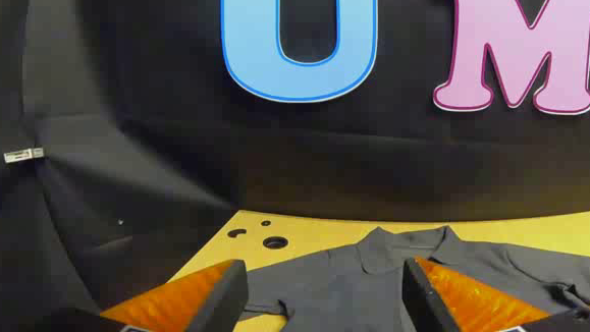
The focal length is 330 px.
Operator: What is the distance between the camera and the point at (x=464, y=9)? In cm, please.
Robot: 43.6
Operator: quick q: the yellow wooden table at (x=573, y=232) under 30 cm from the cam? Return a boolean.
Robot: false
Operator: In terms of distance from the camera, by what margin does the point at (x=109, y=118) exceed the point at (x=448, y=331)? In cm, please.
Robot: 61.4
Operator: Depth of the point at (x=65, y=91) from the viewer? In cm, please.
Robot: 61.2
